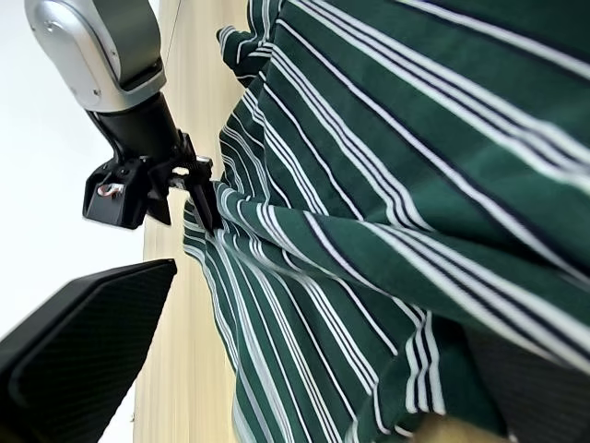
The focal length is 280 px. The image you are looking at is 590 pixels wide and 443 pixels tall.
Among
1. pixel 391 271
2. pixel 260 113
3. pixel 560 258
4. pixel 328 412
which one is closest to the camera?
pixel 560 258

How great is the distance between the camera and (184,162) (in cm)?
26.8

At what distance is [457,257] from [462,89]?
2.65 inches

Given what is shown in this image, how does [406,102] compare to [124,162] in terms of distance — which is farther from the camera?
[124,162]

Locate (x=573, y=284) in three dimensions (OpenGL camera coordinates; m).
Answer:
(0.062, -0.010, -0.063)

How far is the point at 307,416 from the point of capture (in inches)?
6.06

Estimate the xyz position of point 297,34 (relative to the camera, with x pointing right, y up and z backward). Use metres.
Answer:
(-0.002, 0.143, -0.196)

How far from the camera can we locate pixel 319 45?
176 mm

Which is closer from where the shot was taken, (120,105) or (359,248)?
(359,248)

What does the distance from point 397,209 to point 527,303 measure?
55 millimetres

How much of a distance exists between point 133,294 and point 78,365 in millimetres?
21

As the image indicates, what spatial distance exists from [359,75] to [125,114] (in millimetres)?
184

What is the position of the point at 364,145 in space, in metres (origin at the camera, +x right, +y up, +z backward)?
(0.033, 0.048, -0.143)

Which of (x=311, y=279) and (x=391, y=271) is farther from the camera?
(x=311, y=279)

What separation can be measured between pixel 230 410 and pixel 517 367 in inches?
9.03

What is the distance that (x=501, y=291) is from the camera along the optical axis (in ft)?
0.227

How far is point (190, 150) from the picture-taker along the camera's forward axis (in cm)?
27.4

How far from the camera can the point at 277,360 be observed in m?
0.183

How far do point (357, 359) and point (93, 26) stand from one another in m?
0.255

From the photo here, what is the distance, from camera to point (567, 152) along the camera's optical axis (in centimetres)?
7.7

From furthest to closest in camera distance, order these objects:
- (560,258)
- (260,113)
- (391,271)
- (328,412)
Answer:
1. (260,113)
2. (328,412)
3. (391,271)
4. (560,258)

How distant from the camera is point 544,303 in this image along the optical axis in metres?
0.063

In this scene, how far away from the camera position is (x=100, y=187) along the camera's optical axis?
0.782ft
